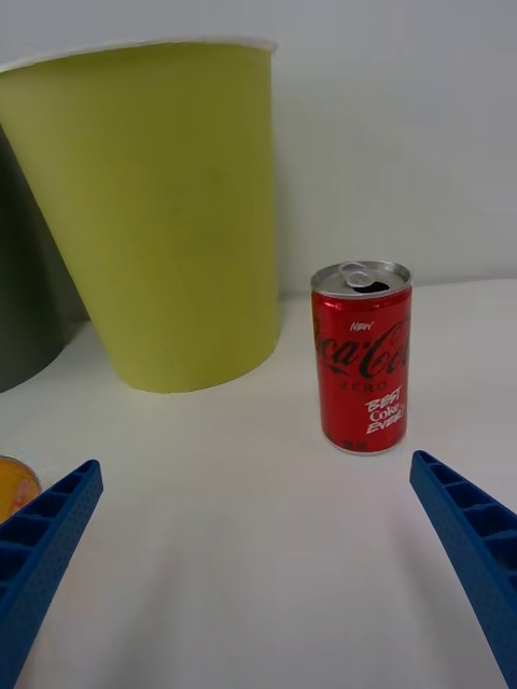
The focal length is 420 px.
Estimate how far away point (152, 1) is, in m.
0.357
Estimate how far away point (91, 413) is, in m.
0.332
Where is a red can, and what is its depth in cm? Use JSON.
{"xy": [362, 357], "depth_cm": 21.7}
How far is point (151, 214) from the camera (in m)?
0.269
